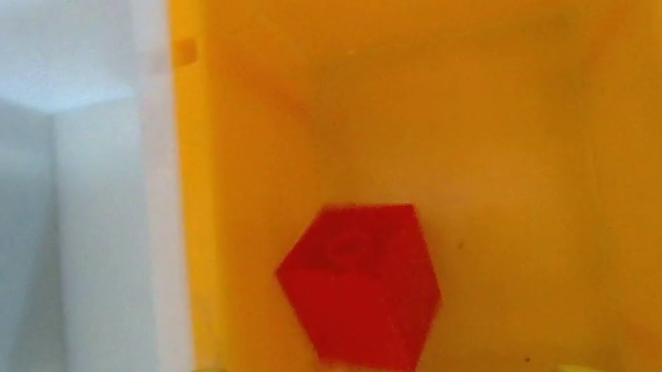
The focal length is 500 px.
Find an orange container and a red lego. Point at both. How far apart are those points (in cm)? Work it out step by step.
Orange container: pixel (464, 88), depth ≈ 18.3 cm
Red lego: pixel (359, 284), depth ≈ 13.2 cm
Difference in the image plane ≈ 7.3 cm
Depth difference = 18.3 - 13.2 = 5.1 cm
Straight-line distance = sqrt(difference in the image plane^2 + depth difference^2) = sqrt(7.3^2 + 5.1^2) = 8.9 cm
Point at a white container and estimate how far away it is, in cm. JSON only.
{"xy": [54, 88], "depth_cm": 19.7}
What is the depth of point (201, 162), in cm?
11.9
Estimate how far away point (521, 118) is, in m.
0.178
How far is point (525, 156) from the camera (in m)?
0.177
